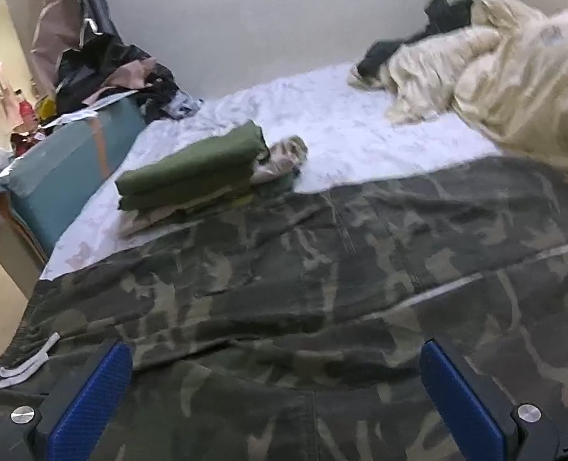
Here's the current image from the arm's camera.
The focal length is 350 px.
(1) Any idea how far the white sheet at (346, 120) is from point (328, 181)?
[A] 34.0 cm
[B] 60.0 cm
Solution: A
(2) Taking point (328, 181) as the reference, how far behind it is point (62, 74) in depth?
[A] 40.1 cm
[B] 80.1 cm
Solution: A
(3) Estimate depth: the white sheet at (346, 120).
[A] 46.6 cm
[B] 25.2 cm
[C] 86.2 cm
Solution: C
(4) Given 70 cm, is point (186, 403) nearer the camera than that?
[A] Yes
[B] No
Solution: A
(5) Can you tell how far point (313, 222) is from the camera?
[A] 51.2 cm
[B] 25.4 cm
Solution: A
